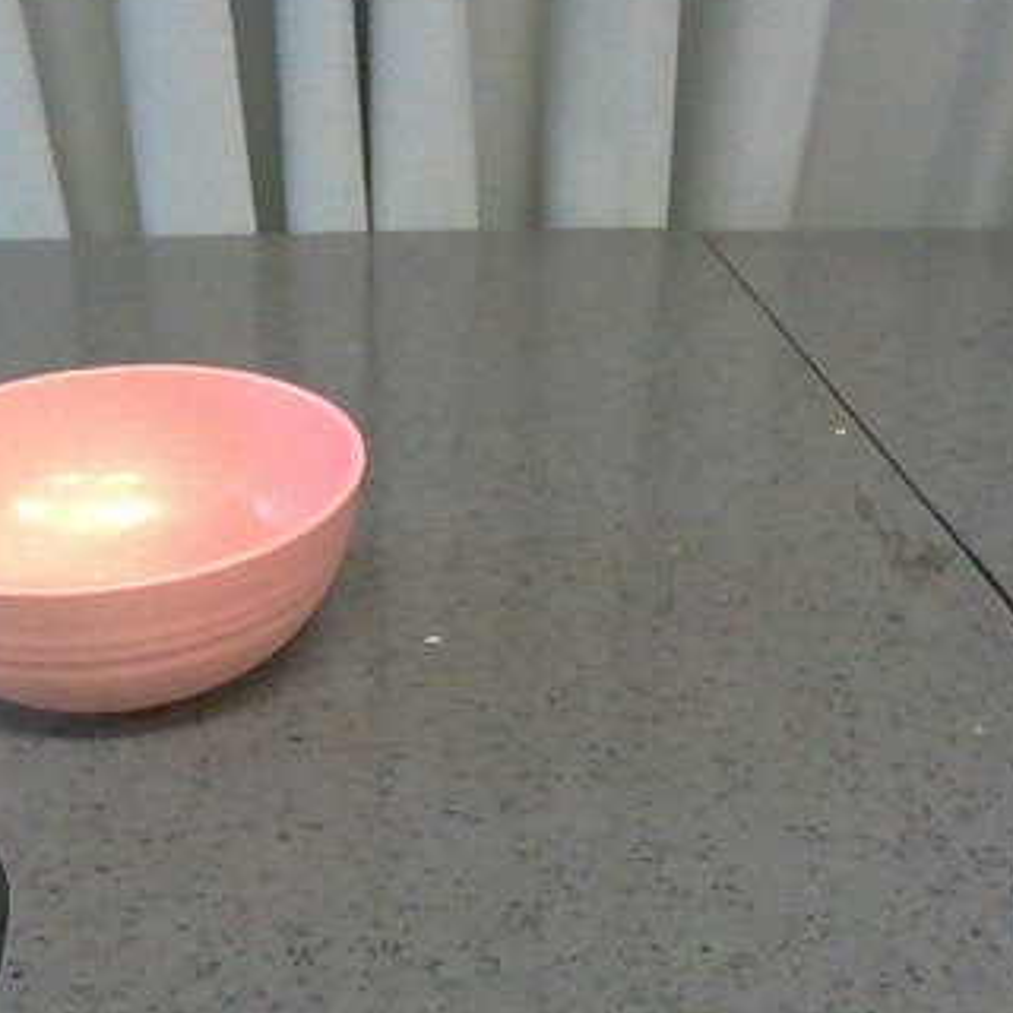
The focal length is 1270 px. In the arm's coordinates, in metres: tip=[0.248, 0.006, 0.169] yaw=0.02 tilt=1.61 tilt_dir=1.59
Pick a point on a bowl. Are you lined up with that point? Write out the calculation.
Bowl: at (102, 533)
Where the gripper would land if lowered straight down: below the image
Error right in the image ≈ -0.095 m
Error up in the image ≈ 0.265 m
Image right, in the arm's axes = (cos(yaw), sin(yaw)) = (cos(0.02), sin(0.02)) = (1.000, 0.020)
Image up, in the arm's axes = (-sin(yaw), cos(yaw)) = (-0.020, 1.000)
Move = error right * image right + error up * image up = -0.095 * (1.000, 0.020) + 0.265 * (-0.020, 1.000) = (-0.100, 0.263) m
New position = tip + move = (0.248, 0.006) + (-0.100, 0.263) = (0.148, 0.269) m
Distance to move = sqrt((-0.100)^2 + 0.263^2) = 0.281 m
Lined up (within 0.02 m)? 0.281 >= 0.02, so no
